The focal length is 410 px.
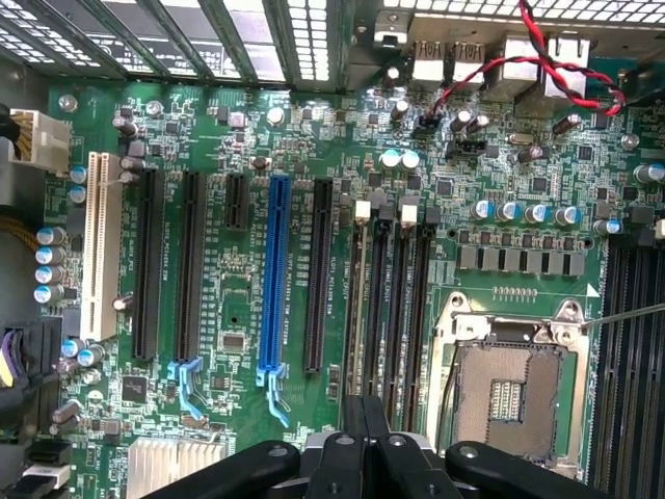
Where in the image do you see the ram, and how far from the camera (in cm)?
(356, 311), 19.9 cm

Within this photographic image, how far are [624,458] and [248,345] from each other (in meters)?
0.194

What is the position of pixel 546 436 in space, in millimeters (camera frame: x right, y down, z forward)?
(106, 90, 200)

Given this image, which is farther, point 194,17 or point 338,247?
point 338,247

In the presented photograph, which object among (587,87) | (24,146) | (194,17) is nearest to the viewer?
(194,17)

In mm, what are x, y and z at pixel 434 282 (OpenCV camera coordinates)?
(50, 14, 200)

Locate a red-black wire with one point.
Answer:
(540, 57)

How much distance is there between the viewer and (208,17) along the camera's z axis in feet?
0.449

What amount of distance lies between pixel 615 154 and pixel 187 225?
0.210 metres

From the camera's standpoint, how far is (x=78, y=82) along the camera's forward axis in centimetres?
19.7

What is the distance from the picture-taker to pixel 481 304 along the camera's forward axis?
7.88 inches

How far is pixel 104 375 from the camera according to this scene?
201 millimetres

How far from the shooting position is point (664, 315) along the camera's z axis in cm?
19.7

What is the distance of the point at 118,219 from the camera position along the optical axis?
0.641 ft

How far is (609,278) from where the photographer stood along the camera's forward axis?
19.9 centimetres

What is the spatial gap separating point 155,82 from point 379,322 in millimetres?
160

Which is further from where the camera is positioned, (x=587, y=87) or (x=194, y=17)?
(x=587, y=87)

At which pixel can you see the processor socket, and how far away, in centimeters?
[509,391], 20.0 centimeters

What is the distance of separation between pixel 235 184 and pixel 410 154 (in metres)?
0.083

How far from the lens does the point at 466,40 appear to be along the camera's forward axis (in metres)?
0.177
